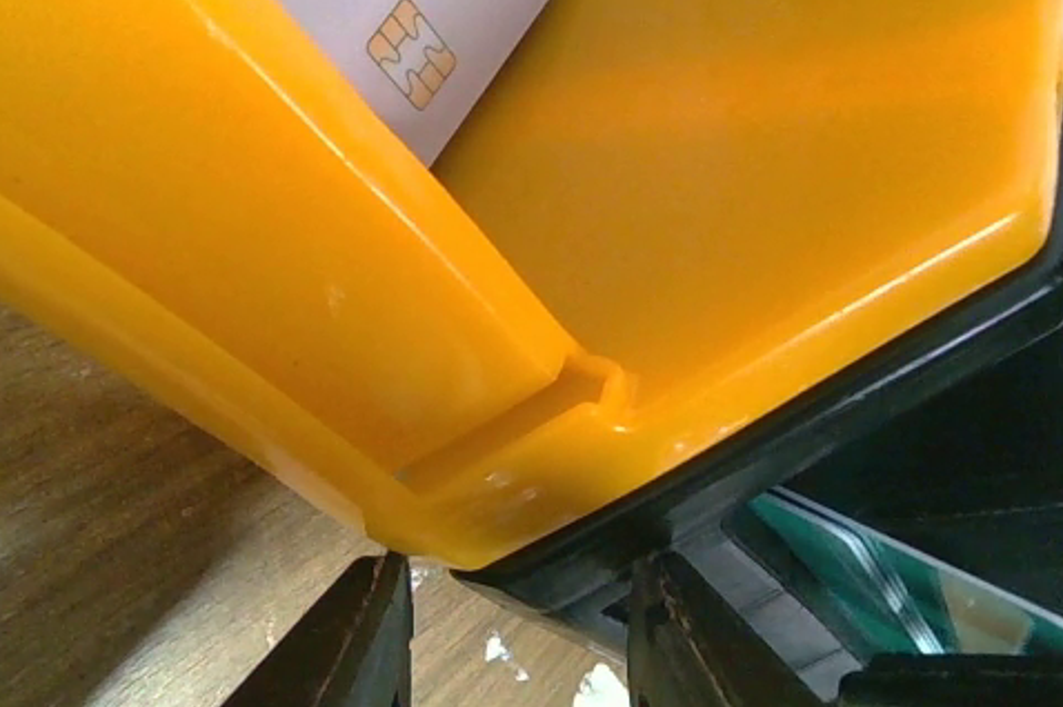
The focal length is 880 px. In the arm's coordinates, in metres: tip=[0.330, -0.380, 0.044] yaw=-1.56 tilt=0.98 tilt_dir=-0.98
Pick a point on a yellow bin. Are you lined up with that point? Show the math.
Yellow bin: pixel (803, 152)
Going straight down, the gripper lands at: (517, 606)
Gap right in the picture ≈ 0.009 m
Gap up in the picture ≈ 0.047 m
Picture right, in the arm's axes = (cos(yaw), sin(yaw)) = (cos(-1.56), sin(-1.56)) = (0.011, -1.000)
Picture up, in the arm's axes = (-sin(yaw), cos(yaw)) = (1.000, 0.011)
Move = gap right × picture right + gap up × picture up = 0.009 × (0.011, -1.000) + 0.047 × (1.000, 0.011) = (0.047, -0.008) m
Goal = tip + move = (0.330, -0.380) + (0.047, -0.008) = (0.377, -0.388) m
Length of the move = √(0.047² + (-0.008)²) = 0.048 m
Lined up (within 0.02 m)? 0.048 ≥ 0.02, so no
